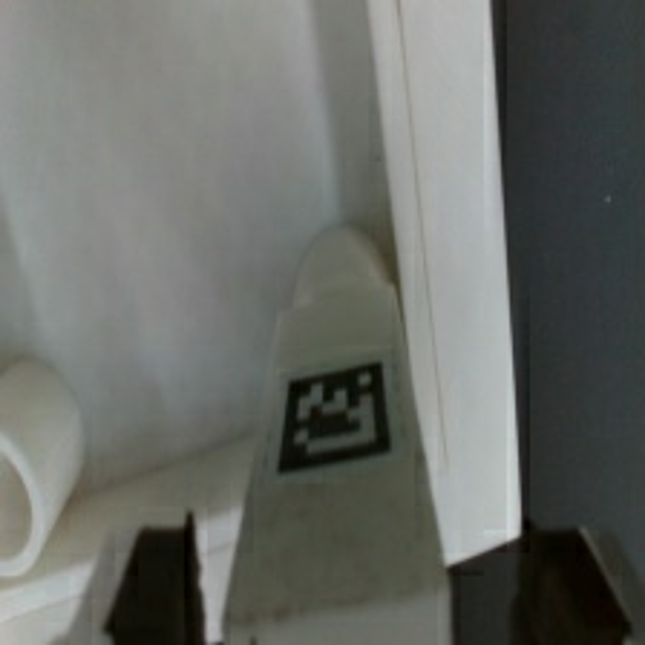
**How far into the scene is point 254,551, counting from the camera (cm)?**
7.6 centimetres

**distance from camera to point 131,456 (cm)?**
17.1 centimetres

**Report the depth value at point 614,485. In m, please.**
0.174 metres

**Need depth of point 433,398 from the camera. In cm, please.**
13.6 centimetres

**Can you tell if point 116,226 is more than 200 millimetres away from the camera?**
no

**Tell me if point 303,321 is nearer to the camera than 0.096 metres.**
no

